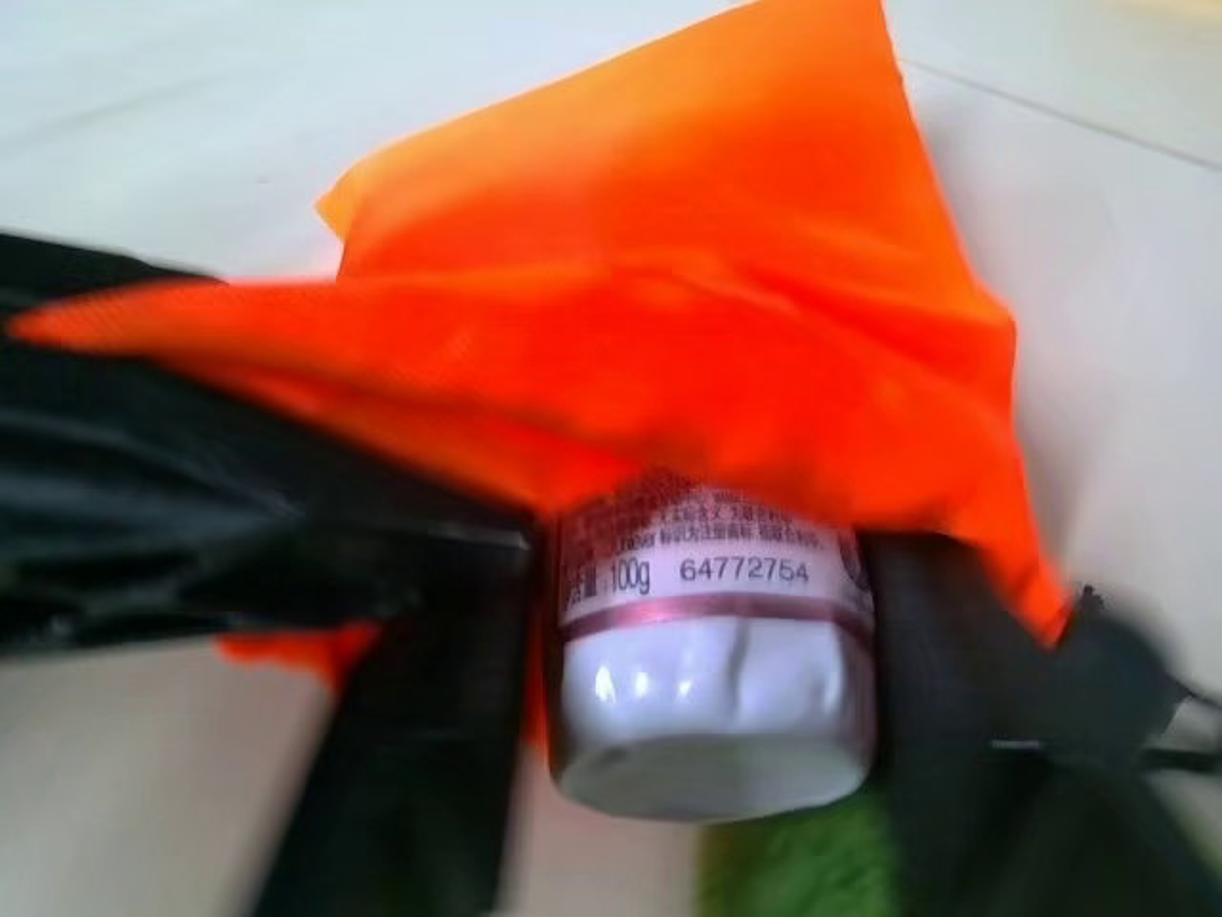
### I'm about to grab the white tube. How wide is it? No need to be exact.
30 mm

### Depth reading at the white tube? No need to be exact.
65 mm

